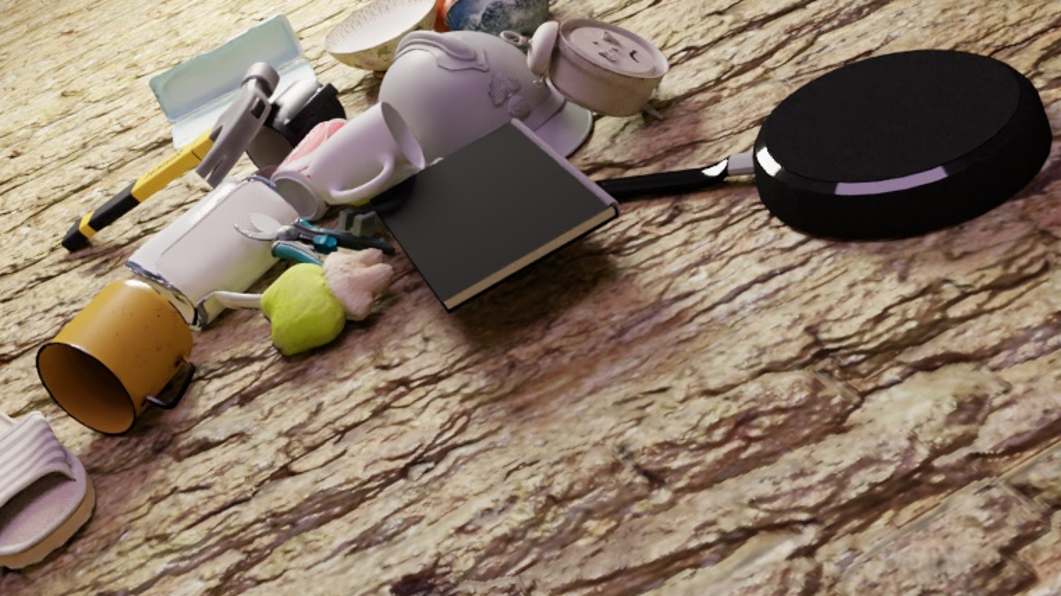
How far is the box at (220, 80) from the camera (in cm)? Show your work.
Edge pixels: (163, 112), (301, 44)
Actual size ≈ 19.3 cm
Apparent size = √((301 - 163)² + (112 - 44)²) = 154 px
Focal length ≈ 1280 px
Distance from the camera = focal length · actual size / apparent size = 1280 · 19.3 / 154 = 160.4 cm
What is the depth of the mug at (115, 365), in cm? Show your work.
Edge pixels: (65, 413), (177, 308)
Actual size ≈ 13.0 cm
Apparent size = √((177 - 65)² + (413 - 308)²) = 154 px
Distance from the camera = focal length · actual size / apparent size = 1280 · 13.0 / 154 = 108.1 cm
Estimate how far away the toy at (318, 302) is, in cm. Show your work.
Edge pixels: (263, 315), (393, 267)
Actual size ≈ 11.6 cm
Apparent size = √((393 - 263)² + (315 - 267)²) = 139 px
Distance from the camera = focal length · actual size / apparent size = 1280 · 11.6 / 139 = 106.8 cm
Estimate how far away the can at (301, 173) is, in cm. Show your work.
Edge pixels: (328, 120), (308, 219)
Actual size ≈ 10.1 cm
Apparent size = √((328 - 308)² + (219 - 120)²) = 101 px
Distance from the camera = focal length · actual size / apparent size = 1280 · 10.1 / 101 = 128.0 cm
